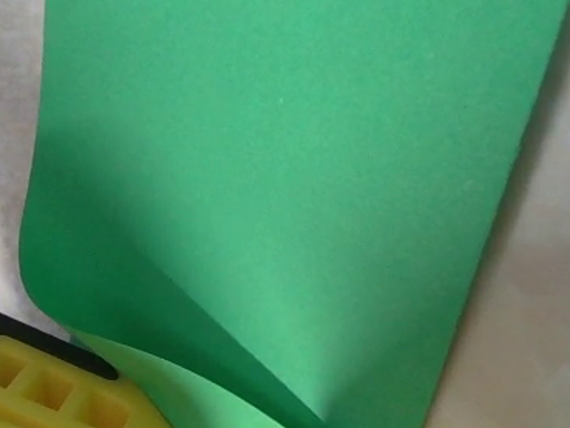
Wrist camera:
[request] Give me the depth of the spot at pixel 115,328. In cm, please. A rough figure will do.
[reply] 14 centimetres
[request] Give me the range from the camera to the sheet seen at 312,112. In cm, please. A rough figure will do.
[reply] 8 centimetres
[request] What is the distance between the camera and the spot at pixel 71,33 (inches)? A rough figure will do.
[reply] 5 inches
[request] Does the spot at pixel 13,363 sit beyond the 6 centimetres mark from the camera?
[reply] yes
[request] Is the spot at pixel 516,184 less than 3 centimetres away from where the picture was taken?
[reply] no
